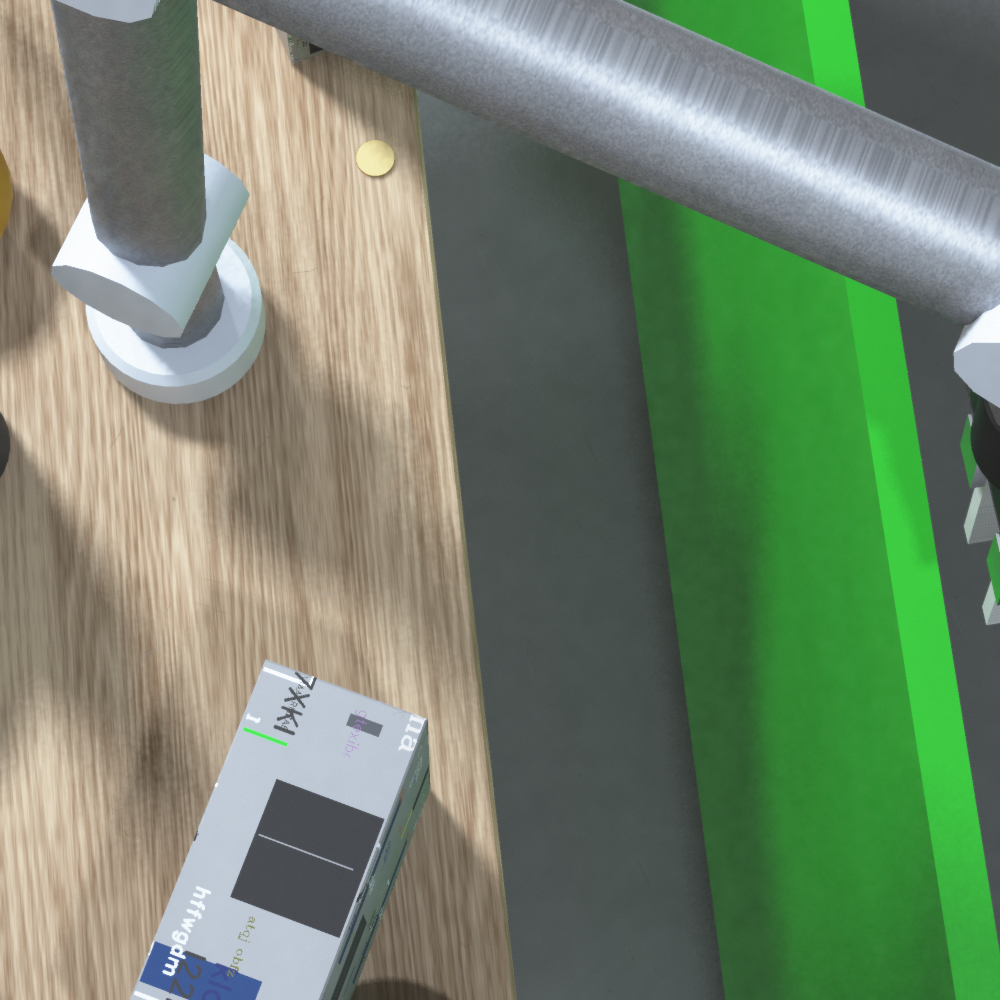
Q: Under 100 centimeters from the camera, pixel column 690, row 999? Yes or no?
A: no
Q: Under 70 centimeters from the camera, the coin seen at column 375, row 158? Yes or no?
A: no
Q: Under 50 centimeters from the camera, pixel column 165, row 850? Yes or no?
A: no
